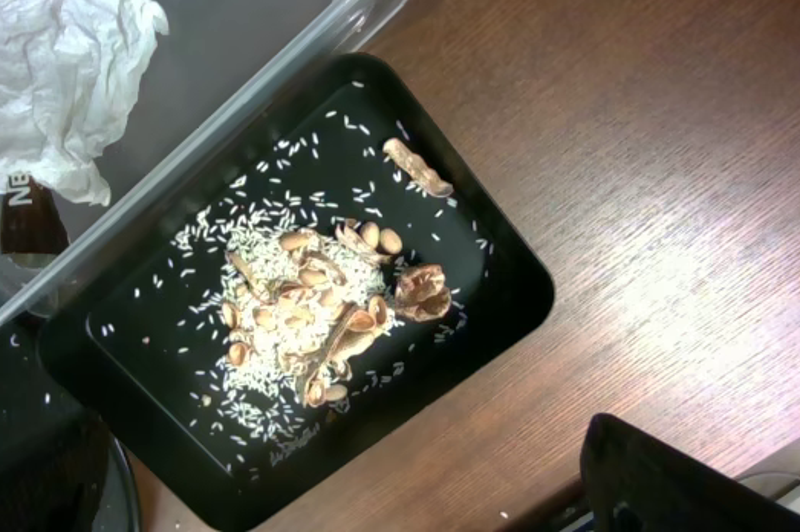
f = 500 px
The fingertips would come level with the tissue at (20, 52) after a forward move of 18.5 cm.
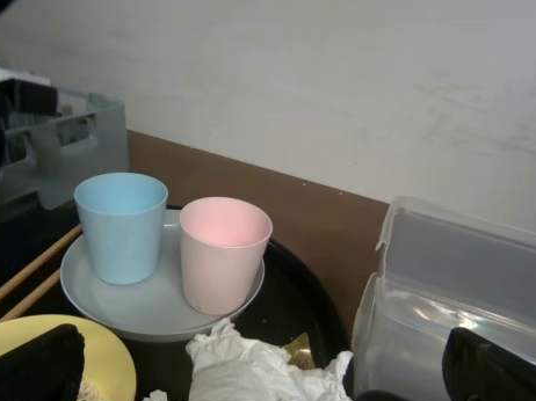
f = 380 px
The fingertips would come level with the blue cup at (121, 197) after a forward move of 25.2 cm.
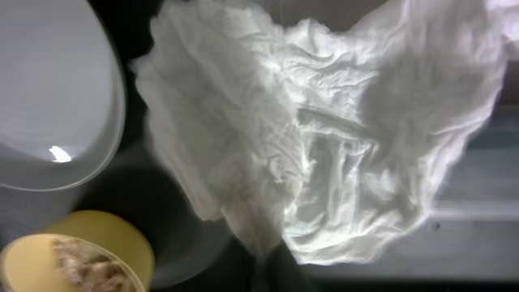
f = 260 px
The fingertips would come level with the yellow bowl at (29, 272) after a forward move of 8.9 cm.
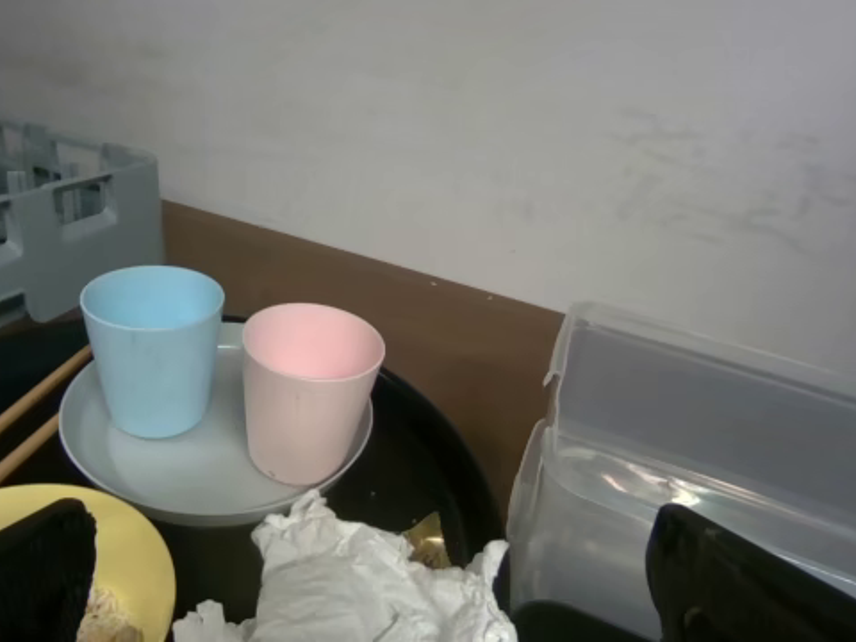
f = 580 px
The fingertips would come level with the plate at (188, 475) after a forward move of 19.0 cm.
